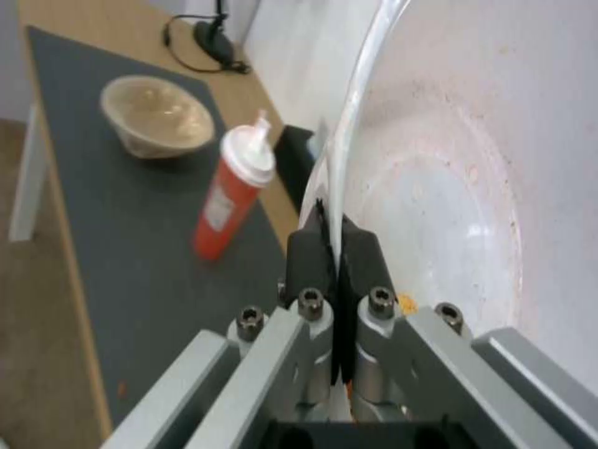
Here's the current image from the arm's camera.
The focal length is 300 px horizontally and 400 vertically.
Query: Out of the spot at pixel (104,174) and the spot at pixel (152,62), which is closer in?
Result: Of the spot at pixel (104,174) and the spot at pixel (152,62), the camera is closer to the spot at pixel (104,174).
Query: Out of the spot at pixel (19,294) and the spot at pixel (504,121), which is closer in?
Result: Of the spot at pixel (19,294) and the spot at pixel (504,121), the camera is closer to the spot at pixel (504,121).
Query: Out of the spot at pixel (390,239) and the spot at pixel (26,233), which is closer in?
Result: Of the spot at pixel (390,239) and the spot at pixel (26,233), the camera is closer to the spot at pixel (390,239).
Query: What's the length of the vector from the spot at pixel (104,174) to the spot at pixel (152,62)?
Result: Measured in 3D, the distance from the spot at pixel (104,174) to the spot at pixel (152,62) is 35.5cm.
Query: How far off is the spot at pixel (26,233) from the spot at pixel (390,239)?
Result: The segment joining the spot at pixel (390,239) and the spot at pixel (26,233) has a length of 137.9cm.
